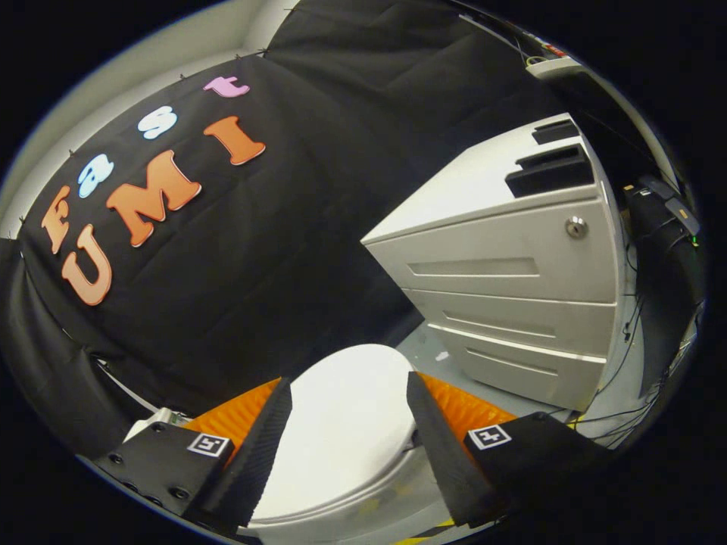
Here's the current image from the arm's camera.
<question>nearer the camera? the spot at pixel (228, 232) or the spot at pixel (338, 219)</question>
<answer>The spot at pixel (228, 232).</answer>
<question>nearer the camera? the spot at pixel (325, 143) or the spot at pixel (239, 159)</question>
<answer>The spot at pixel (239, 159).</answer>
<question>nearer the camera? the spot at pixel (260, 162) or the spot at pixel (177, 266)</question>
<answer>The spot at pixel (177, 266).</answer>
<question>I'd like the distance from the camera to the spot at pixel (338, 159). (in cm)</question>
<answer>100.9 cm.</answer>
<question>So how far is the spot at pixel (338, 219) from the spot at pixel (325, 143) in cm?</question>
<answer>43.4 cm.</answer>
